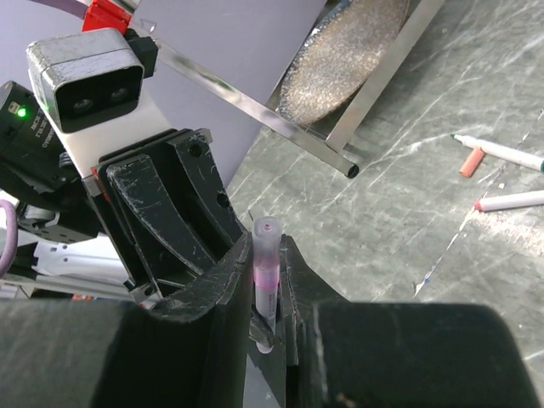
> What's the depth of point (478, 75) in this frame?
~40.4 centimetres.
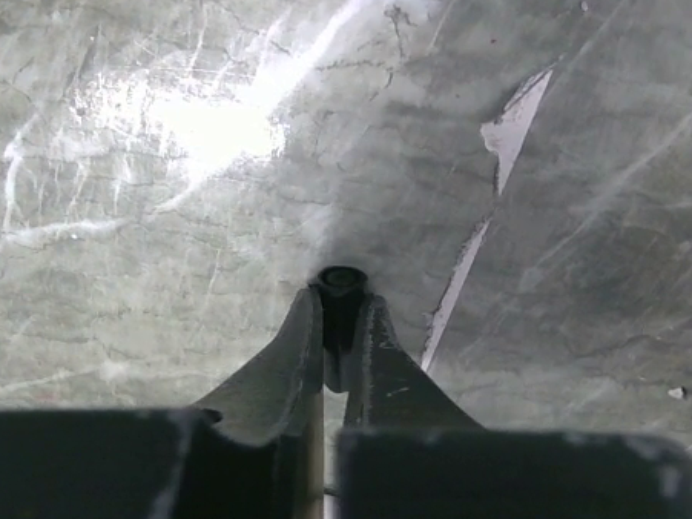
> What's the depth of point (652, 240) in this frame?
~13.8 centimetres.
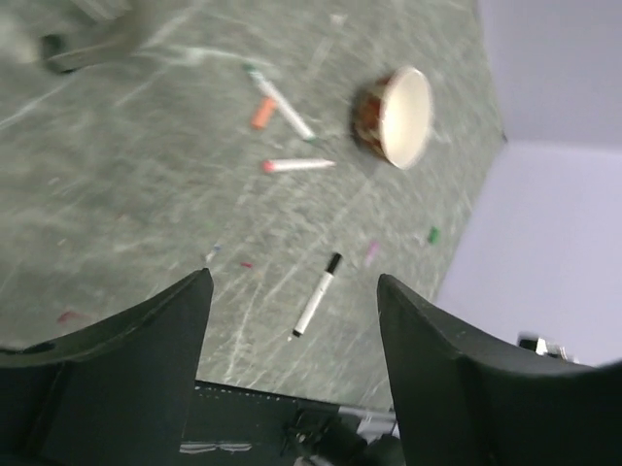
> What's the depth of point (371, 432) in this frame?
~75.5 centimetres.
